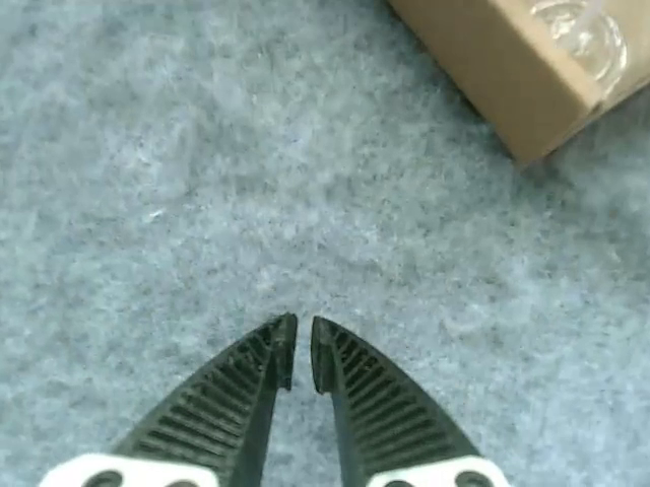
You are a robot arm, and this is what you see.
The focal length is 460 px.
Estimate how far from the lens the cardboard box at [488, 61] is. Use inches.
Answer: 4.8 in.
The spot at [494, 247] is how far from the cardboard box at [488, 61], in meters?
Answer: 0.053 m.
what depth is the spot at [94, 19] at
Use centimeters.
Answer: 15.3 cm.
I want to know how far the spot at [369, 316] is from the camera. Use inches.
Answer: 5.4 in.
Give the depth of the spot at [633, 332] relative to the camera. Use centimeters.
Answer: 13.5 cm.
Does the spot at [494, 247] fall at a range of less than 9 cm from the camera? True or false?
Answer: False.
